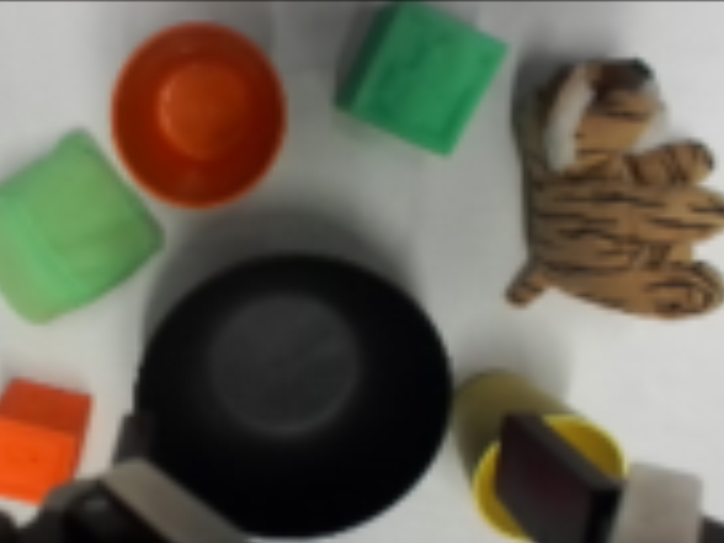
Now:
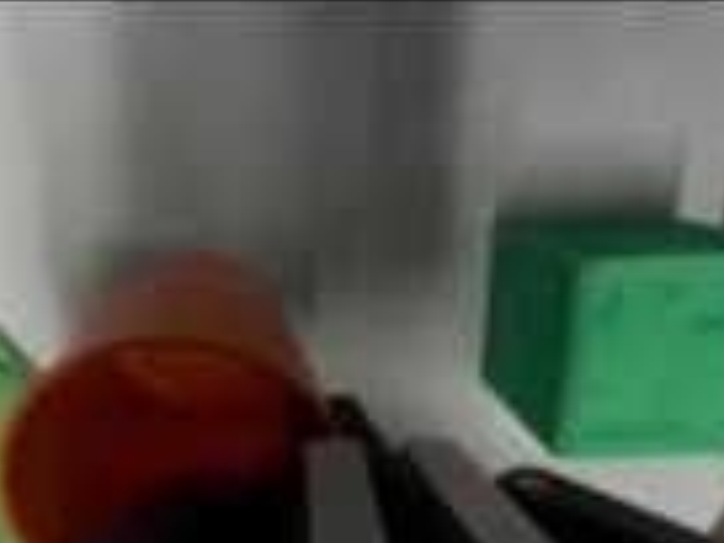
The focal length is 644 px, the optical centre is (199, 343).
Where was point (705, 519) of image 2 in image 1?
[505, 277]
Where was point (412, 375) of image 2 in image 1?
[330, 173]
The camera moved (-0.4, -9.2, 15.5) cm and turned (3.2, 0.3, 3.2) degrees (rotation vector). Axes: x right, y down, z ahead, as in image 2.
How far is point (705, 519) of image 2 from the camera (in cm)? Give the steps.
Match in image 1: (505, 277)
Lens distortion: small
Corrected for the turn = (505, 277) rotated by (-3.2, -0.3, -3.2) degrees = (496, 297)
Disparity in y = 297 - 519 = -222 px
Pixels from centre = 297 - 343 = -46 px
Depth = (focal length * move down - pixels from centre * move ahead) / disparity = (644 * (-9.2) - (-46) * 15.5) / (-222) = (-5924.8 - (-713)) / (-222) = -5211.8 / (-222) = 23.5 cm
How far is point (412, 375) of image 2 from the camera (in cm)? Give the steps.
Match in image 1: (330, 173)
Lens distortion: small
Corrected for the turn = (330, 173) rotated by (-3.2, -0.3, -3.2) degrees = (316, 204)
Disparity in y = 204 - 375 = -171 px
Pixels from centre = 204 - 343 = -139 px
Depth = (focal length * move down - pixels from centre * move ahead) / disparity = (644 * (-9.2) - (-139) * 15.5) / (-171) = (-5924.8 - (-2154.5)) / (-171) = -3770.3 / (-171) = 22.0 cm
